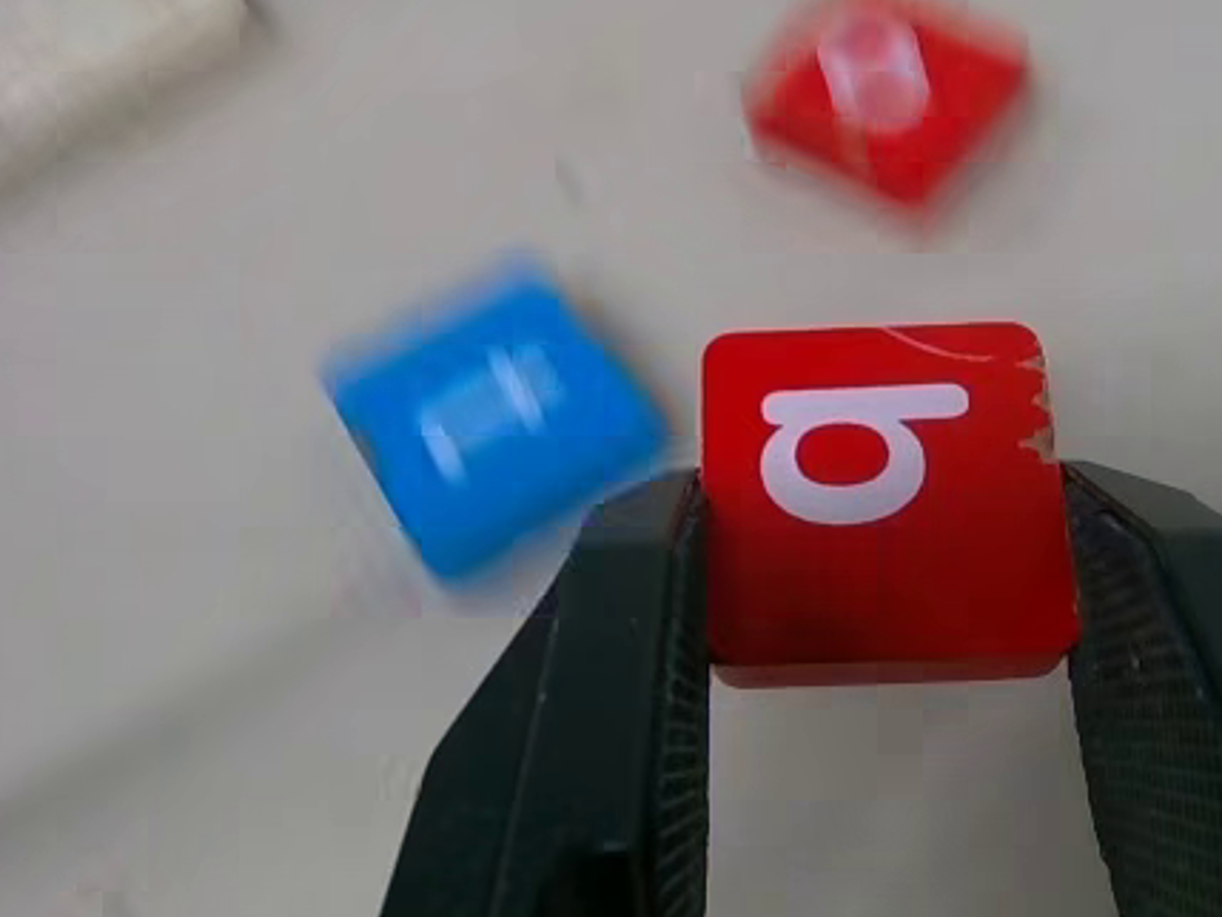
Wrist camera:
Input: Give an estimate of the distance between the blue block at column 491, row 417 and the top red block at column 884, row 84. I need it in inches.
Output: The distance is about 2.7 inches.
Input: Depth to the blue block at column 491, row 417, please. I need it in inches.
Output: 5.2 inches or so.
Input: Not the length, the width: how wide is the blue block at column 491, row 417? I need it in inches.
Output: Best guess: 1.2 inches.
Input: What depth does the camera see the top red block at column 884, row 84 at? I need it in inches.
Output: 6.0 inches, roughly.
